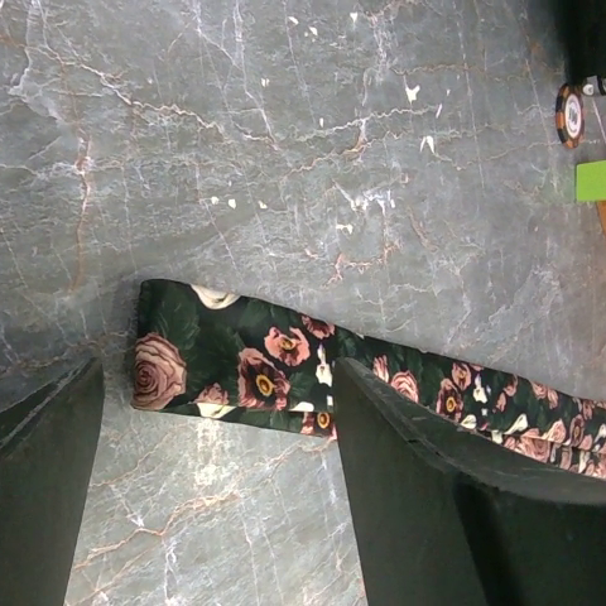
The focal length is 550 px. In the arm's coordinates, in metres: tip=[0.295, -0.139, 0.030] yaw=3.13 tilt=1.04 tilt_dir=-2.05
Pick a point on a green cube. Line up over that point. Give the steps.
Green cube: at (602, 177)
Spot straight below the gripper: (215, 372)
Offset right in the picture ≈ 0.322 m
Offset up in the picture ≈ 0.099 m
Picture right, in the arm's axes = (cos(yaw), sin(yaw)) = (cos(3.13), sin(3.13)) = (-1.000, 0.012)
Picture up, in the arm's axes = (-sin(yaw), cos(yaw)) = (-0.012, -1.000)
Move = offset right × picture right + offset up × picture up = 0.322 × (-1.000, 0.012) + 0.099 × (-0.012, -1.000) = (-0.323, -0.095) m
New position = tip + move = (0.295, -0.139) + (-0.323, -0.095) = (-0.028, -0.234) m
Distance to move = √((-0.323)² + (-0.095)²) = 0.337 m
Lined up before the move (within 0.02 m)? 0.337 ≥ 0.02, so no
